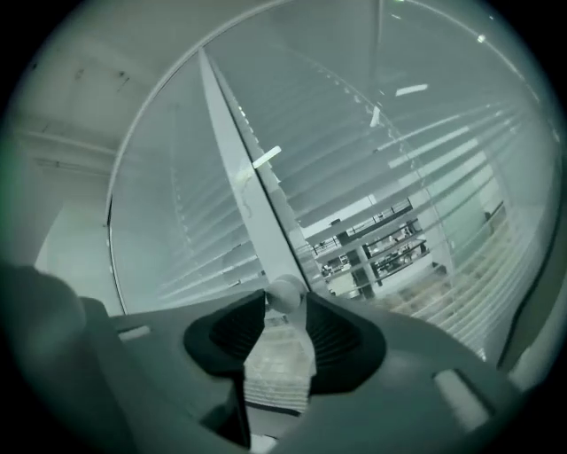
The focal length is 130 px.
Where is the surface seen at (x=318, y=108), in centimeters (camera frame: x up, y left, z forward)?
(14.2, -4.2, 12.8)

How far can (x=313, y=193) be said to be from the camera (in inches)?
5.07

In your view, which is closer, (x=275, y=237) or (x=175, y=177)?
(x=275, y=237)

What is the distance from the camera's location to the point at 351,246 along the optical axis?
11.5 centimetres

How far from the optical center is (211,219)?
18.3 cm

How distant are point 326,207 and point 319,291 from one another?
0.265ft

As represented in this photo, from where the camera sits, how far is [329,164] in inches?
4.89

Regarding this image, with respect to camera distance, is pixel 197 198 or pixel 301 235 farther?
pixel 197 198

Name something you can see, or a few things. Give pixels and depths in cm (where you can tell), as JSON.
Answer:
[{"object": "blinds", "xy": [425, 169]}, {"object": "small knob", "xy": [285, 292], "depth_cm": 10.0}]

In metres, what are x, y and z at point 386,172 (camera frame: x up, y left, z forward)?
(0.053, -0.102, 0.108)

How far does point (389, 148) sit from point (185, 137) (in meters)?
0.375

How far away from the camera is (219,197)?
6.98 inches

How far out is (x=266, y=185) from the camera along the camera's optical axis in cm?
13.6

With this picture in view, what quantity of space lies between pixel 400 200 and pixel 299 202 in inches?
3.99

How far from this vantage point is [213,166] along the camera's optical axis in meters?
0.185

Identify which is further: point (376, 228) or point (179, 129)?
point (179, 129)

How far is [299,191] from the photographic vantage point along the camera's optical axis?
0.438 ft

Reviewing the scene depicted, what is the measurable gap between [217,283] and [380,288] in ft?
0.660
